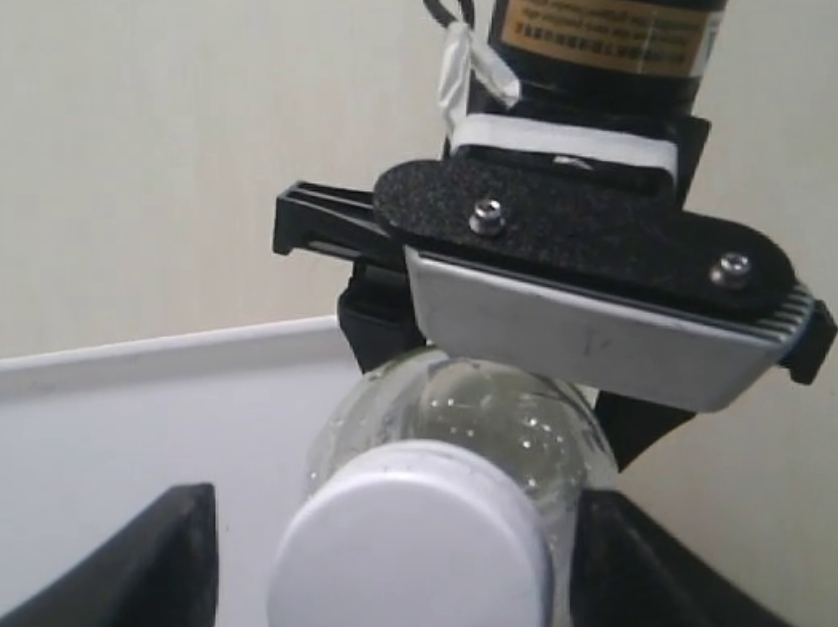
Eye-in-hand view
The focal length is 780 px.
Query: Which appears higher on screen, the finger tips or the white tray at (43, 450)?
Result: The white tray at (43, 450) is higher in the photo.
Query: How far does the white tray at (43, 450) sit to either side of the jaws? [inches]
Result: It comes to 6.9 inches left.
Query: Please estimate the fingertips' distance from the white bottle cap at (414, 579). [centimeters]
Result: Approximately 1.1 centimeters.
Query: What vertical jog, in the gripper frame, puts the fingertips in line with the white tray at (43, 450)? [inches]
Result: The gripper should go 4.6 inches down.
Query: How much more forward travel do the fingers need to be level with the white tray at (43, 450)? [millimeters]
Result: About 244 millimeters.
